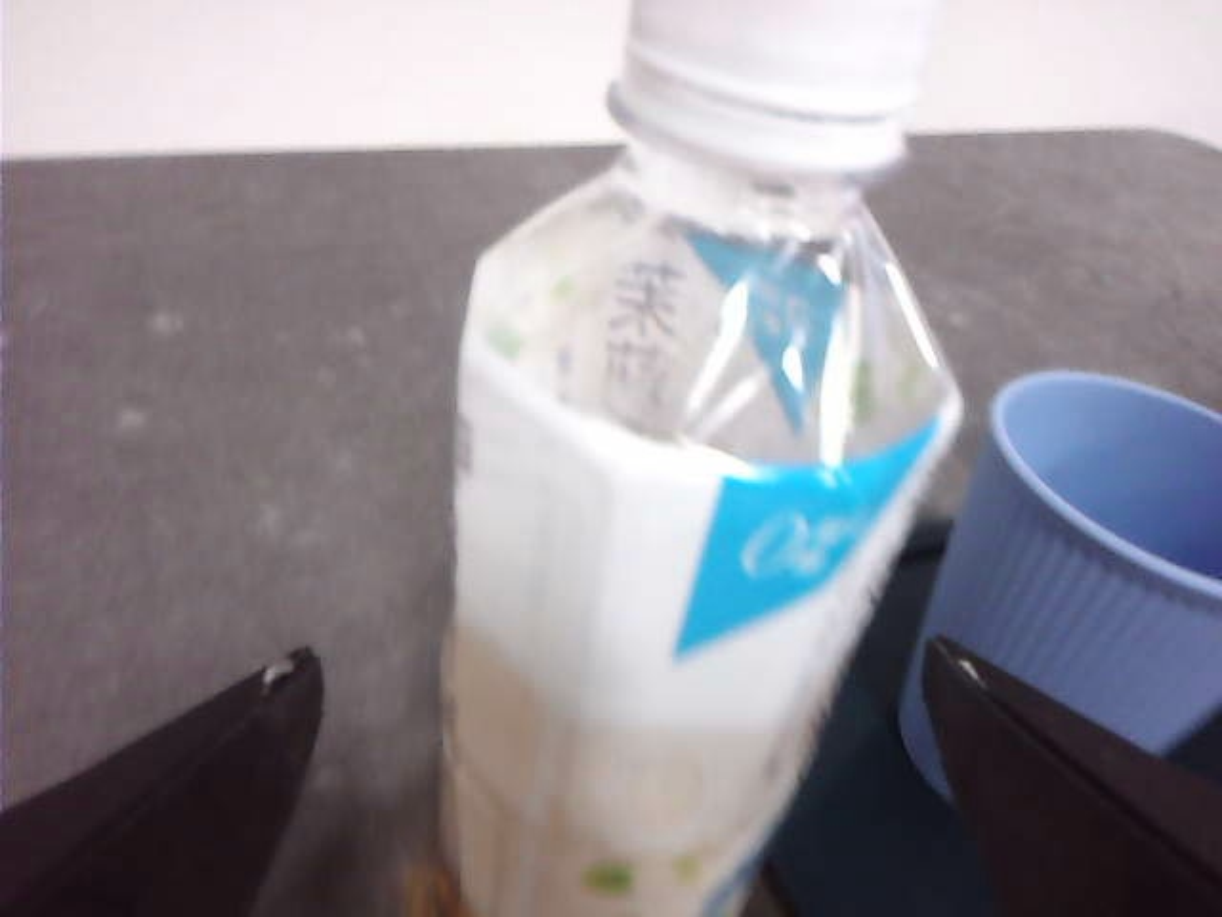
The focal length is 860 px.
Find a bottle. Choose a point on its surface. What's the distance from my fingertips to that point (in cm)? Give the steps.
Where the fingertips would meet: pixel (632, 668), depth ≈ 12.3 cm
Bottle: pixel (711, 400), depth ≈ 9.6 cm
Ahead = object depth - fingertip depth = 9.6 - 12.3 = -2.7 cm
Right of the fingertips ≈ 0.9 cm
Down from the fingertips ≈ -3.6 cm
Distance = √(ahead² + right² + down²) = √((-2.7)² + 0.9² + (-3.6)²) = 4.6 cm
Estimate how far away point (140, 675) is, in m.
0.260
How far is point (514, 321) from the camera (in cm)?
10.0
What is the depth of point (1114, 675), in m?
0.202
